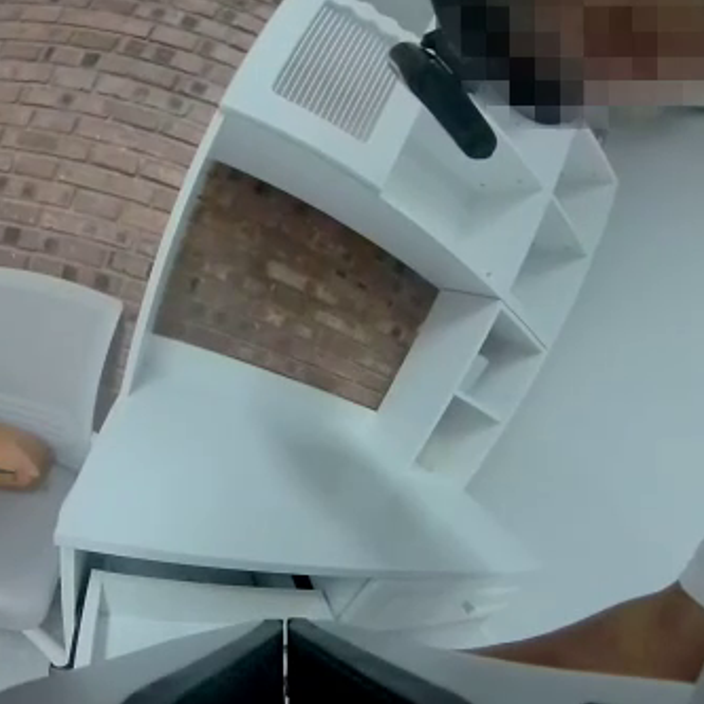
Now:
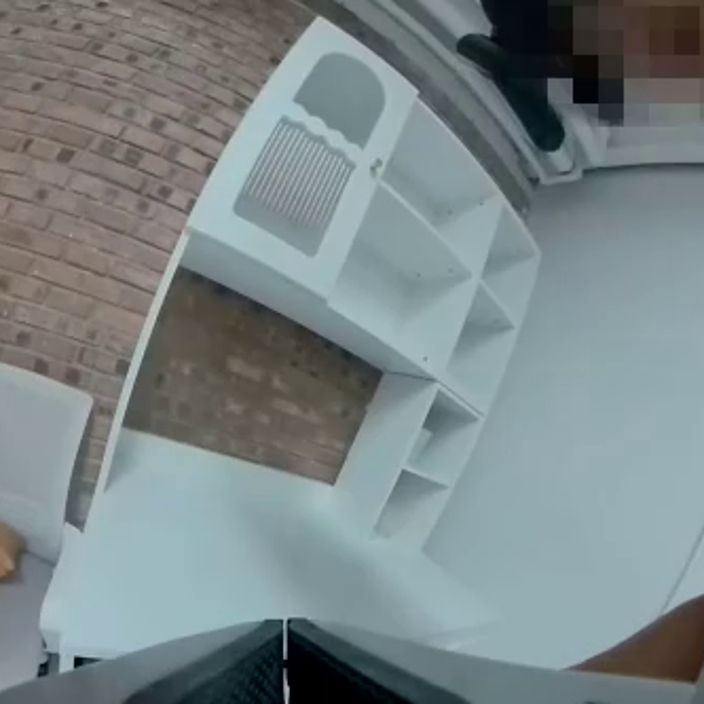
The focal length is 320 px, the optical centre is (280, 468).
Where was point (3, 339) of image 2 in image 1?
[30, 247]
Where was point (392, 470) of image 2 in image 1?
[442, 396]
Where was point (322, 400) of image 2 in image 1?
[370, 317]
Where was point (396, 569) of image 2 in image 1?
[436, 503]
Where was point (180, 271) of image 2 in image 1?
[213, 166]
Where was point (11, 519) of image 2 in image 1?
[38, 428]
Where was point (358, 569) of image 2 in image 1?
[396, 496]
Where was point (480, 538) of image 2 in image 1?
[527, 484]
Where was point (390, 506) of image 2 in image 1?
[435, 437]
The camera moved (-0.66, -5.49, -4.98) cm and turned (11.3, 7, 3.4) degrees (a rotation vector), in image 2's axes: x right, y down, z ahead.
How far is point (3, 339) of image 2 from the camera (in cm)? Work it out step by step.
Same point in image 1: (30, 247)
Lens distortion: too large to triangulate
Depth by eye ≈ 60.6 cm
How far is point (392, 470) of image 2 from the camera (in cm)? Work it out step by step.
Same point in image 1: (442, 396)
Lens distortion: too large to triangulate
Depth by eye ≈ 86.2 cm
